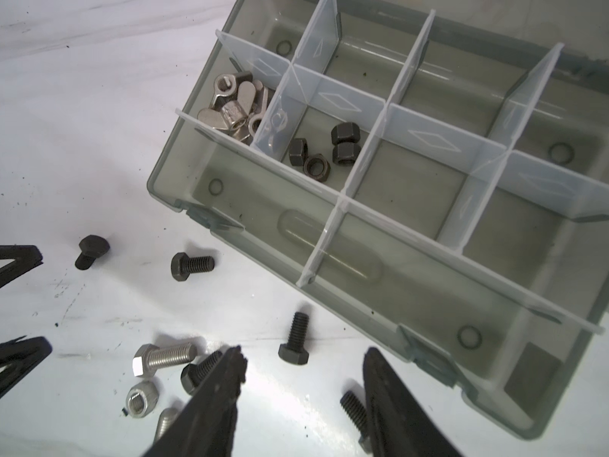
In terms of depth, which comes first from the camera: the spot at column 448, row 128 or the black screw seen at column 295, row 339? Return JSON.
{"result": "spot at column 448, row 128"}

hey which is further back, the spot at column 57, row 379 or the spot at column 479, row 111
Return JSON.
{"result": "spot at column 57, row 379"}

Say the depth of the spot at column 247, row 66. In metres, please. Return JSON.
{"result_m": 0.217}

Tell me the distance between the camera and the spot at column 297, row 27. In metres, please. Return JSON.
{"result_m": 0.233}

